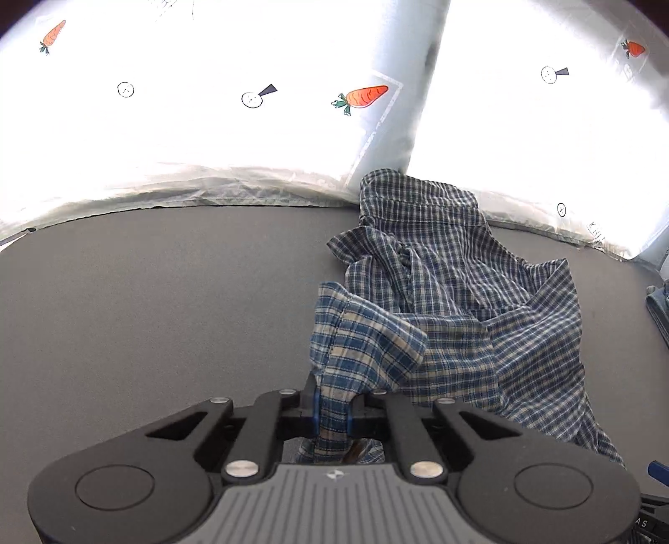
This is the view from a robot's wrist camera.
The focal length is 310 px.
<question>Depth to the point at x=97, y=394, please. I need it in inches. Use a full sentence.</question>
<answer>Seen from the camera, the point at x=97, y=394 lies at a depth of 8.9 in.</answer>
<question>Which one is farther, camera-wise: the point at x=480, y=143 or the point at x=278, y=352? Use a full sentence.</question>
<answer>Comparing how far the point at x=480, y=143 and the point at x=278, y=352 are from the camera, the farther is the point at x=480, y=143.</answer>
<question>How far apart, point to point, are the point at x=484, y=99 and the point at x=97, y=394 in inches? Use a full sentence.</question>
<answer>The point at x=97, y=394 lies at a distance from the point at x=484, y=99 of about 22.0 in.</answer>
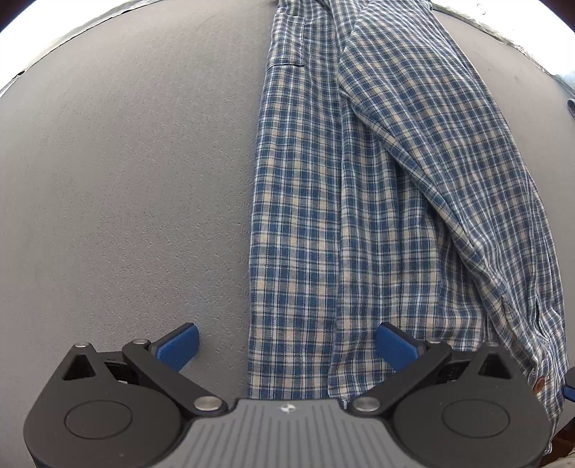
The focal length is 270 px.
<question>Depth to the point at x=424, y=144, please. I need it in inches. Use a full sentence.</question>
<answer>Seen from the camera, the point at x=424, y=144 lies at a depth of 5.7 in.</answer>
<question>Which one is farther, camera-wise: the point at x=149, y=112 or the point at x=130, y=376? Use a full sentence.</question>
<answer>Comparing how far the point at x=149, y=112 and the point at x=130, y=376 are from the camera, the farther is the point at x=149, y=112.</answer>
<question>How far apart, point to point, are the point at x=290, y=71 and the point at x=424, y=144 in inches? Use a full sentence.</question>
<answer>The point at x=424, y=144 lies at a distance from the point at x=290, y=71 of about 5.0 in.</answer>
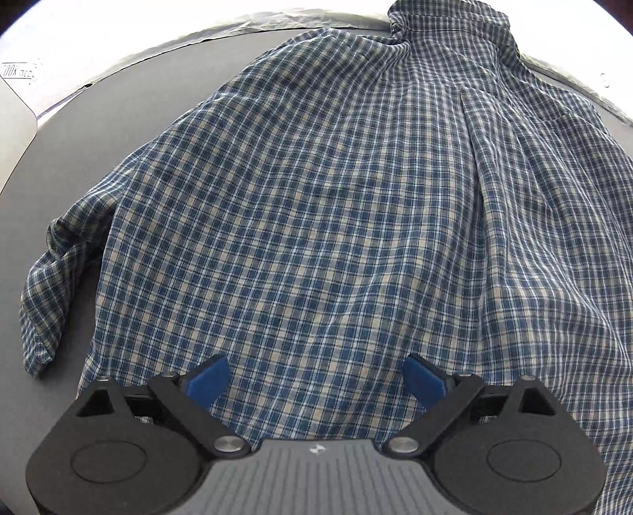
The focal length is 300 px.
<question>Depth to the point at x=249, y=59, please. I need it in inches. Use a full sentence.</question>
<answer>Seen from the camera, the point at x=249, y=59 lies at a depth of 10.5 in.</answer>
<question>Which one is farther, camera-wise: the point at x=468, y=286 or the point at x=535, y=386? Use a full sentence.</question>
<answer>Comparing how far the point at x=468, y=286 and the point at x=535, y=386 are from the camera, the farther is the point at x=468, y=286.</answer>
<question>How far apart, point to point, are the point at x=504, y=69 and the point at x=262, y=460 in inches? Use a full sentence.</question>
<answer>The point at x=262, y=460 lies at a distance from the point at x=504, y=69 of about 17.6 in.</answer>
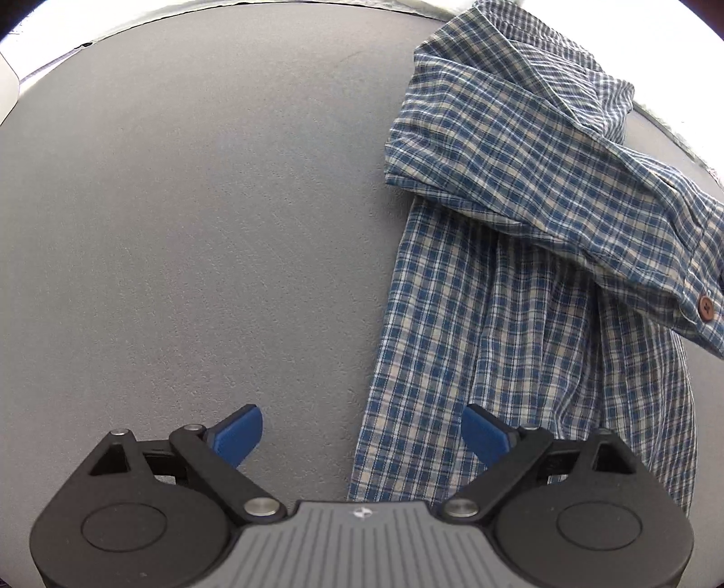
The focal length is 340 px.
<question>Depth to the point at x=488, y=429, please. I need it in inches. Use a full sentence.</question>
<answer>Seen from the camera, the point at x=488, y=429 lies at a depth of 4.1 in.</answer>
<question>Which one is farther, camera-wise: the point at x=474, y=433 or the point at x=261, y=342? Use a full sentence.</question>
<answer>Comparing how far the point at x=474, y=433 and the point at x=261, y=342 are from the camera, the farther is the point at x=261, y=342.</answer>
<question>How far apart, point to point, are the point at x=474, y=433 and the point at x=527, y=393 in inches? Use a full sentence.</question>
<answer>The point at x=527, y=393 lies at a distance from the point at x=474, y=433 of about 1.8 in.</answer>
